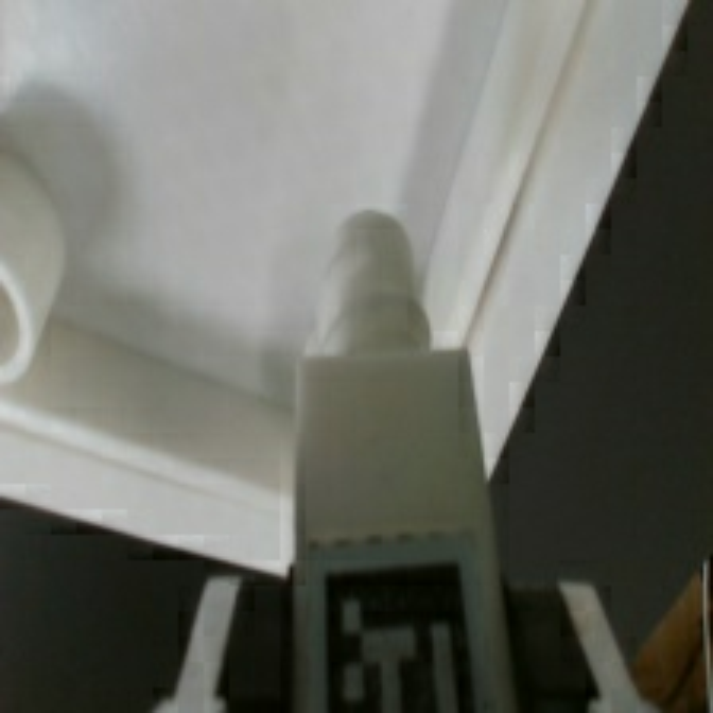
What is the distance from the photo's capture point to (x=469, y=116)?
15.4 centimetres

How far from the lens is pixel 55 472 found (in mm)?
174

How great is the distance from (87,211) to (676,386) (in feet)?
0.731

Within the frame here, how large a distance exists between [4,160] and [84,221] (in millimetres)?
24

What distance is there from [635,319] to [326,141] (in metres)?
0.123

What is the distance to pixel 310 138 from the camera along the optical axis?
0.513 ft

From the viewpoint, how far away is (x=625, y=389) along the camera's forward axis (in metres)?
0.205

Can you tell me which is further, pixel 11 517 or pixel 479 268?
pixel 11 517

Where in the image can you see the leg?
(389, 447)

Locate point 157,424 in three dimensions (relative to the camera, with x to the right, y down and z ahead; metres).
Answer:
(-0.071, 0.014, 0.174)

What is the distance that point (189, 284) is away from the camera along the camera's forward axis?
0.576ft

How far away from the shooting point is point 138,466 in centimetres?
17.2

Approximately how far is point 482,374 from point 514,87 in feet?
0.167

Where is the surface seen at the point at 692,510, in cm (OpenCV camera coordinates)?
(15.4, 4.2, 23.5)

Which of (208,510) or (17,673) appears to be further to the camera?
(17,673)

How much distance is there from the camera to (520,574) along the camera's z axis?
25.0 centimetres

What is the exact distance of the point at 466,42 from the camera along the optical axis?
0.146 meters

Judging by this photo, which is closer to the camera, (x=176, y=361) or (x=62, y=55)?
(x=62, y=55)
